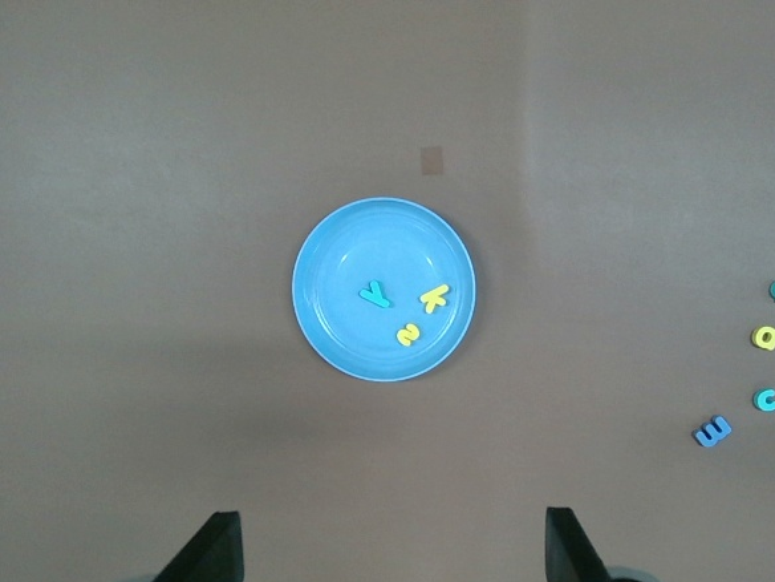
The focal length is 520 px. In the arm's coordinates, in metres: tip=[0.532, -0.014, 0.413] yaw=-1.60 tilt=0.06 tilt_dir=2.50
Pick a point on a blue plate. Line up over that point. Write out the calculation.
Blue plate: pixel (385, 275)
Spot straight below the gripper: (432, 329)
Offset right in the picture: about -0.052 m
Offset up in the picture: about 0.061 m
Picture right, in the arm's axes = (cos(yaw), sin(yaw)) = (cos(-1.60), sin(-1.60)) = (-0.029, -1.000)
Picture up, in the arm's axes = (-sin(yaw), cos(yaw)) = (1.000, -0.029)
Move = offset right * picture right + offset up * picture up = -0.052 * (-0.029, -1.000) + 0.061 * (1.000, -0.029) = (0.063, 0.050) m
Target = tip + move = (0.532, -0.014) + (0.063, 0.050) = (0.595, 0.036) m
Length of the move = sqrt(0.063^2 + 0.050^2) = 0.080 m
Lined up before moving (within 0.02 m)? 0.080 >= 0.02, so no
